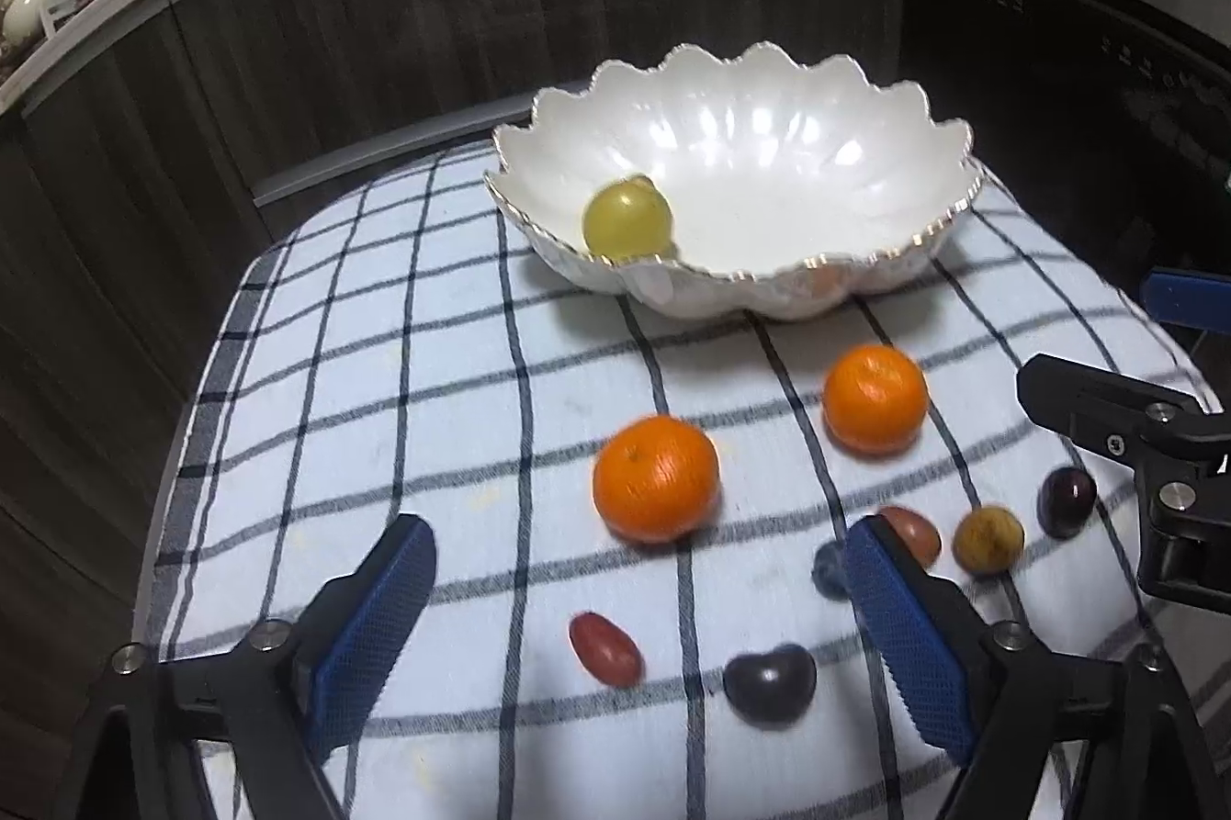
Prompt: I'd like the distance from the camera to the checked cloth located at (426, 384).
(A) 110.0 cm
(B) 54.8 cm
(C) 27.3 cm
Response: C

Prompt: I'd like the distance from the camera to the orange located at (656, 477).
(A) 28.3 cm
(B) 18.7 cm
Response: B

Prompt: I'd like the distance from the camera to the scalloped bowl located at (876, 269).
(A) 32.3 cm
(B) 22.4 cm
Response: B

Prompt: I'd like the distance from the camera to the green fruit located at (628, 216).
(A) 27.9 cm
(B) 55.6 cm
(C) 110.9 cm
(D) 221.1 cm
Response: A

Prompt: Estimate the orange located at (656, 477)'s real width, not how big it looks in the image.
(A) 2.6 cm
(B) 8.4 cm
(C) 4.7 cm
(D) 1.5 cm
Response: C

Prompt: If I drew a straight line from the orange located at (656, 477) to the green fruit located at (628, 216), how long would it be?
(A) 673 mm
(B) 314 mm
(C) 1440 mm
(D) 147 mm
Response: D

